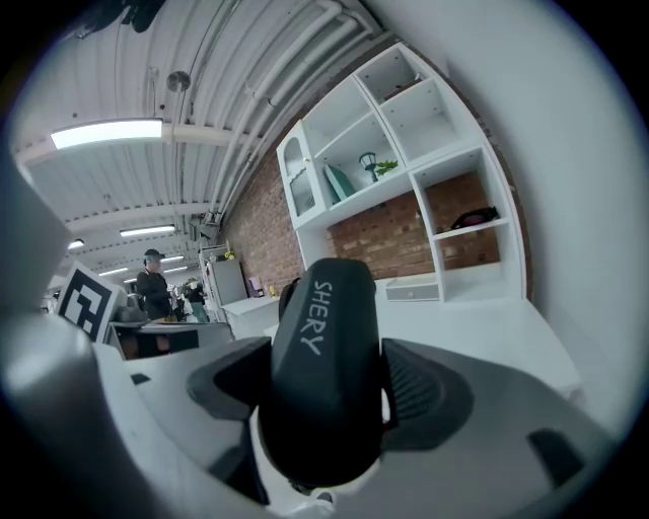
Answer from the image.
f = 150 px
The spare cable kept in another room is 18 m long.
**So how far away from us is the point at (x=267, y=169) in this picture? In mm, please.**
Roughly 1645 mm.

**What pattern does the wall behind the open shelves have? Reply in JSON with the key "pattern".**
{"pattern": "brick"}

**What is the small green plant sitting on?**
A white shelf.

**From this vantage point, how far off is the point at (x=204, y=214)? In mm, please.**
Looks like 2996 mm.

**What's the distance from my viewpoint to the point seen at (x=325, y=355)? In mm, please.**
77 mm from the camera.

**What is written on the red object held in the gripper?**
The object is black, and it says SHERY.

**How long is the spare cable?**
The spare cable is 18 m long.

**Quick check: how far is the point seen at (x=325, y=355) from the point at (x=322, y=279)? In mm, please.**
Around 50 mm.

